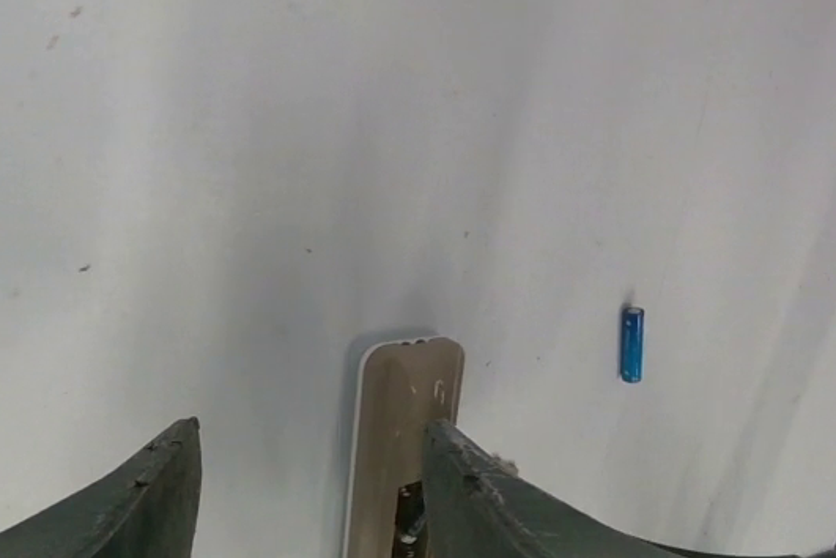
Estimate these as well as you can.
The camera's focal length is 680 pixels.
distance from camera to the blue battery - 0.364m
the blue battery L/R - Right
